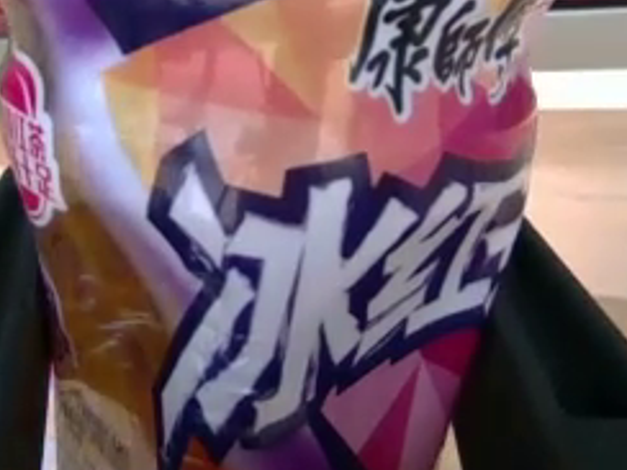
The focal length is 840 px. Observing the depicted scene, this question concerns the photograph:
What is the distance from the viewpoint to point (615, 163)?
49.6cm

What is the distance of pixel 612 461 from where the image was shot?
0.263 feet

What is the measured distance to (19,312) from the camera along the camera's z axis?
0.090m

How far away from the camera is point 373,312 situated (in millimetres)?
86

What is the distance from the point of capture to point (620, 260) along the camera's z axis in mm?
525
